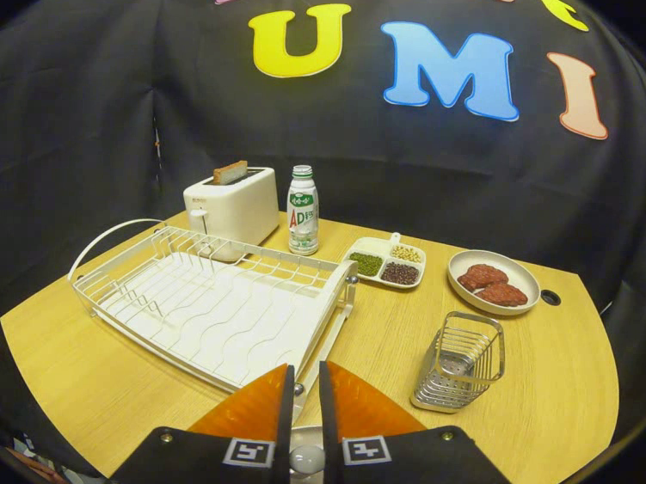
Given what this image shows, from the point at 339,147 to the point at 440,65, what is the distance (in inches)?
15.45

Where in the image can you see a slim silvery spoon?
[308, 457]

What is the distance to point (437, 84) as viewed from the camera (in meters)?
0.567

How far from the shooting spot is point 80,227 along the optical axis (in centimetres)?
67.9

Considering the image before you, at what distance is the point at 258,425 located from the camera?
77mm

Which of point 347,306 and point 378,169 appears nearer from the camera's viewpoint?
point 347,306

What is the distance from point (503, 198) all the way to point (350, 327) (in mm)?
587

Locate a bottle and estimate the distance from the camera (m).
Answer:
[303,210], 0.535 m

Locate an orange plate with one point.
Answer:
(364, 409)

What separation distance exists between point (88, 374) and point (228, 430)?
37.7cm

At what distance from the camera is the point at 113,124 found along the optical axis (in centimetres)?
68.0

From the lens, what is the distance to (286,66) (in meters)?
0.642

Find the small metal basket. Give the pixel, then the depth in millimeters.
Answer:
(459,362), 307 millimeters

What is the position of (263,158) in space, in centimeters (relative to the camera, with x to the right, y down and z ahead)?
(-17.5, -28.9, 80.2)

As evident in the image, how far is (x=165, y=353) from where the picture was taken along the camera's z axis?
0.883 ft

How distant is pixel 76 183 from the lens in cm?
62.4

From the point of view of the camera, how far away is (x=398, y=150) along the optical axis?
68.5 centimetres

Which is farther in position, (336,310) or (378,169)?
(378,169)

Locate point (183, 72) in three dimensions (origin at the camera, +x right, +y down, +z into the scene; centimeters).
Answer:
(-46.0, -67.3, 70.3)

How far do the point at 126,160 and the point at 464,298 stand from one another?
1.104 metres

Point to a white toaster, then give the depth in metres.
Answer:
(233, 208), 0.488 metres

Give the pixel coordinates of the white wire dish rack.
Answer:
(207, 305)

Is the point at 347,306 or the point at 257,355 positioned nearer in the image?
the point at 257,355
